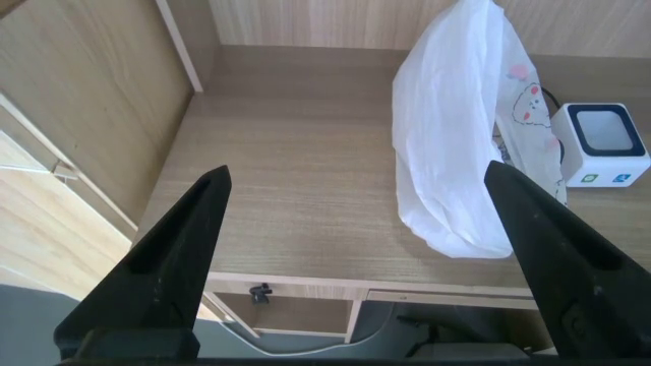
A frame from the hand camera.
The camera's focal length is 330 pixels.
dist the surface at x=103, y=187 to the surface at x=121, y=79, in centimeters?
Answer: 13.6 cm
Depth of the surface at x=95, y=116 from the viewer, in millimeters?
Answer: 386 mm
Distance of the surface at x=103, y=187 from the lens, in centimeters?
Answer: 41.3 cm
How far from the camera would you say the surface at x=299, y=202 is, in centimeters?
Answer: 44.7 cm
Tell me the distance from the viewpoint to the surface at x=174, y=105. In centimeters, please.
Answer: 53.5 cm
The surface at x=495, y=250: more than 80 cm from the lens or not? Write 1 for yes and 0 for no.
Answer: 0
